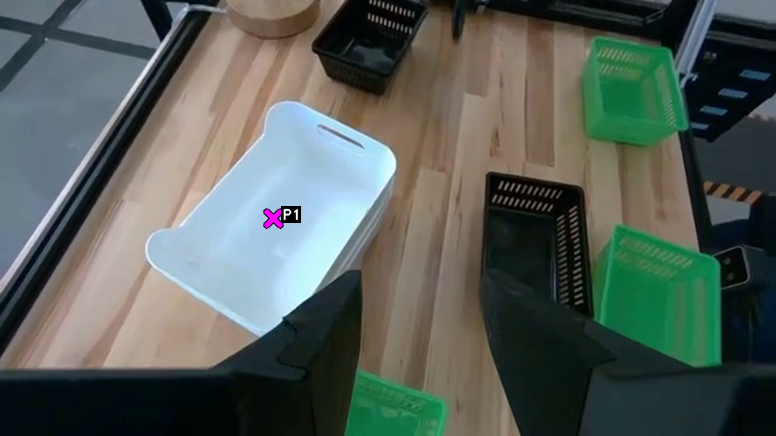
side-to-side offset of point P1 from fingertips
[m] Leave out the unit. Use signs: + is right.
-0.139
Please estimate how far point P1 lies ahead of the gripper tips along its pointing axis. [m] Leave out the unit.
0.305
